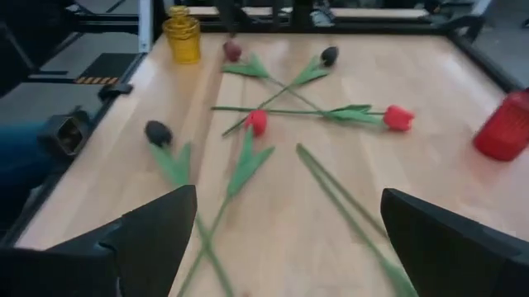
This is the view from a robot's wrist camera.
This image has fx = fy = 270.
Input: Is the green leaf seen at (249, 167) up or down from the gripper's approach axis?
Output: Down.
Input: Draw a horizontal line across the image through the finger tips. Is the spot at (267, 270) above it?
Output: No.
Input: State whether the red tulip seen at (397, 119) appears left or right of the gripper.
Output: Right.
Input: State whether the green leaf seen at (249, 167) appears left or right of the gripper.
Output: Left.
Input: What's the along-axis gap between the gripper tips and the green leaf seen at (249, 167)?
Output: 9.2in.
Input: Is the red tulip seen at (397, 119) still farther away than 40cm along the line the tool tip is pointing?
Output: No.
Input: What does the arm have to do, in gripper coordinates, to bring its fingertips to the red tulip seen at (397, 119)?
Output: 7.6in right, 1.8in down, 12.2in forward.
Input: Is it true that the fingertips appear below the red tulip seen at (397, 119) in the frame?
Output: Yes.
